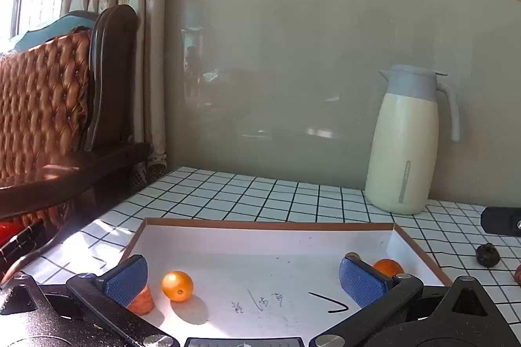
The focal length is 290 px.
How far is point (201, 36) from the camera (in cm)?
62.3
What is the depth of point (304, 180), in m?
0.66
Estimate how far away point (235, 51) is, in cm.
61.6
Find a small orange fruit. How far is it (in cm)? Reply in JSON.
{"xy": [176, 283], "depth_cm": 25.8}
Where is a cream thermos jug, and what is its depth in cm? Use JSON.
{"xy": [404, 147], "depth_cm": 45.2}
